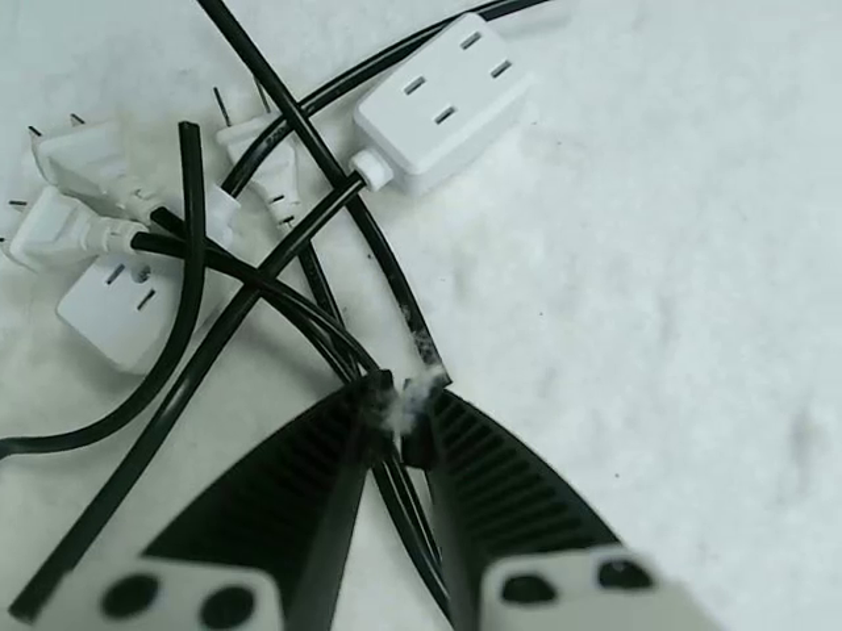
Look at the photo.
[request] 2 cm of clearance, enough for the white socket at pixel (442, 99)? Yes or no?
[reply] no
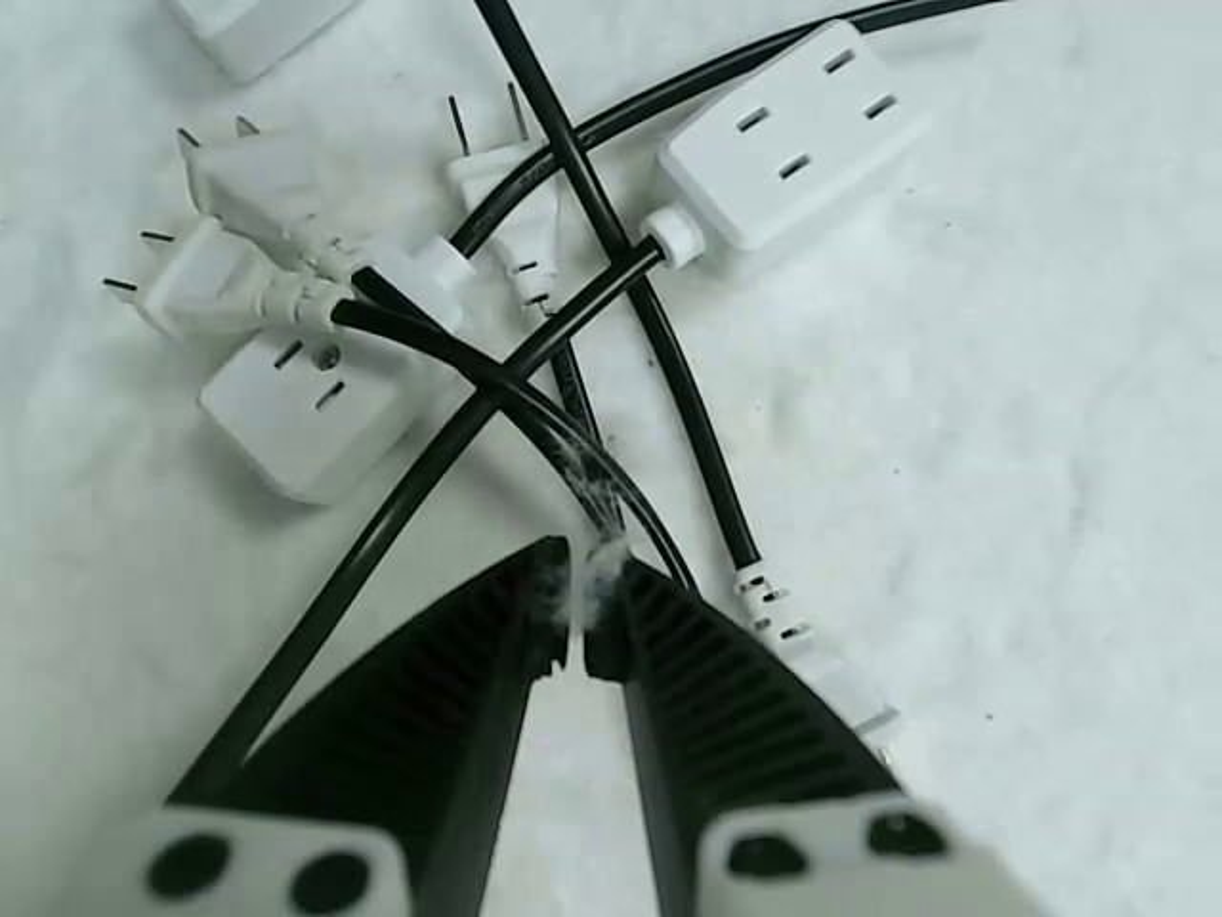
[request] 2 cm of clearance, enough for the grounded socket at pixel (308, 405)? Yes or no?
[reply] no
